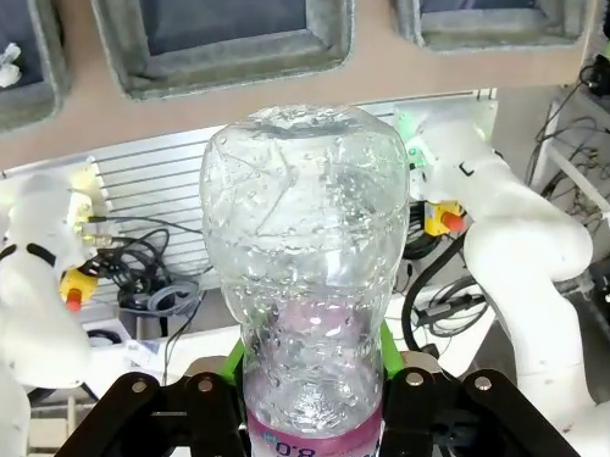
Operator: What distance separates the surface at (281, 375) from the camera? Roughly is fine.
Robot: 11 cm.
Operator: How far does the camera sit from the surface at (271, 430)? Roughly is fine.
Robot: 12 cm.
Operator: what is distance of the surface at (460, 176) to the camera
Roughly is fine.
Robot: 76 cm.
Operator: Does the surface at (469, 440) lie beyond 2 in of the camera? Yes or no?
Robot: Yes.
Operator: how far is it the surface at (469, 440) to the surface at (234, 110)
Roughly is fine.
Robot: 56 cm.
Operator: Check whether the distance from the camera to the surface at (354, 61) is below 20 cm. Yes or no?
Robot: No.
